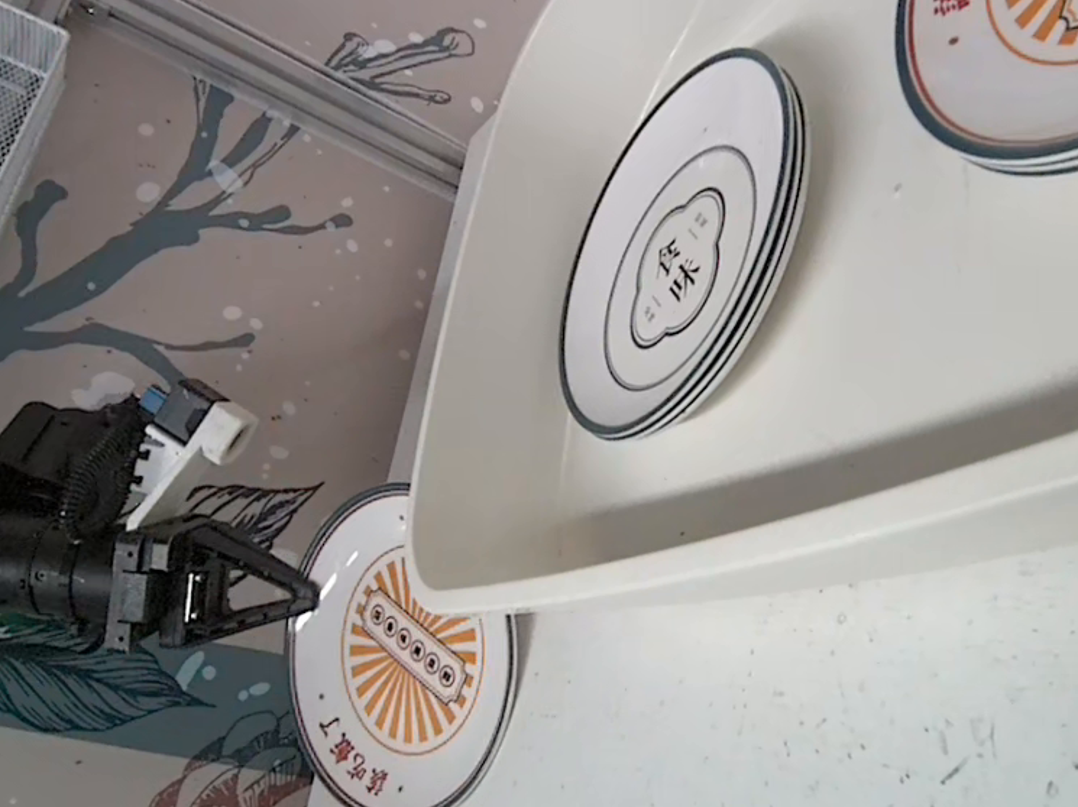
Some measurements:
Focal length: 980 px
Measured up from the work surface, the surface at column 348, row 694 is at 46 millimeters.
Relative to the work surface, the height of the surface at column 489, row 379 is 59 millimeters.
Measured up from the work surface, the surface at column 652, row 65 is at 26 millimeters.
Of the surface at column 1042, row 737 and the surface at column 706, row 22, the surface at column 1042, row 737 is lower.
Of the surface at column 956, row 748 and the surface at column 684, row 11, the surface at column 956, row 748 is lower.
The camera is 238 millimeters above the work surface.
